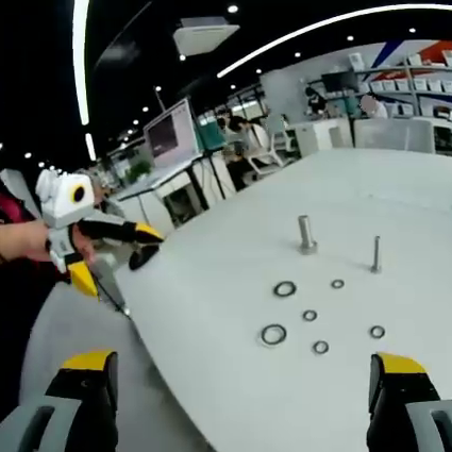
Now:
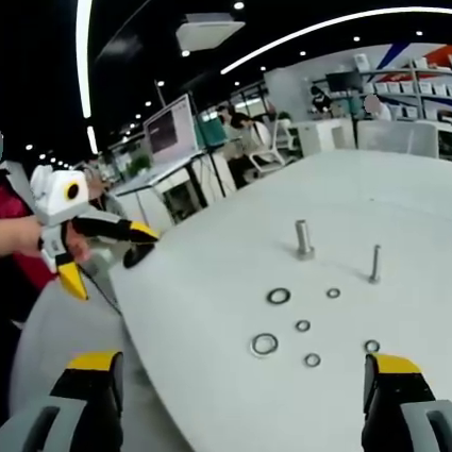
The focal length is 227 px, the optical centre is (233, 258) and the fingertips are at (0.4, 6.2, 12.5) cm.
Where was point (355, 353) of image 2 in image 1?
[361, 340]
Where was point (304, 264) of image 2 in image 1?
[308, 258]
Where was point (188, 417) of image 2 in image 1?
[199, 411]
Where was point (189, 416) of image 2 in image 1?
[203, 409]
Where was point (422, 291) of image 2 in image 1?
[423, 280]
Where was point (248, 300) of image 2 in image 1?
[253, 295]
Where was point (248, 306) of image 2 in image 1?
[254, 300]
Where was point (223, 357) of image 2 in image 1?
[233, 349]
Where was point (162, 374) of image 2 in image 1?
[172, 371]
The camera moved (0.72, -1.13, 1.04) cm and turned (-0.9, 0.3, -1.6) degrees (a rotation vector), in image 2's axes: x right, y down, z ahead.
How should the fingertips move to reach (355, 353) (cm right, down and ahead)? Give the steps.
Same point in image 1: (361, 340)
Lens distortion: too large to triangulate
Estimated depth ~ 20.4 cm
Right of the camera ~ 13.3 cm
Down from the camera ~ 10.4 cm
Offset = (right, down, depth) - fingertips = (13.3, 10.4, 20.4) - (0.4, 6.2, 12.5) = (12.9, 4.2, 7.9) cm
Between the fingers? no
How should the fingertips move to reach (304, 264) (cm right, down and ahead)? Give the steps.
Same point in image 1: (308, 258)
Lens distortion: small
Without the rotation = (308, 258) rotated by (0.9, -0.3, 1.6) degrees = (307, 257)
Shift in y = 257 - 264 = -7 px, too small to triangulate
Estimated depth ~ 35.6 cm
Right of the camera ~ 11.6 cm
Down from the camera ~ 1.0 cm
Offset = (right, down, depth) - fingertips = (11.6, 1.0, 35.6) - (0.4, 6.2, 12.5) = (11.2, -5.2, 23.1) cm
Between the fingers? no
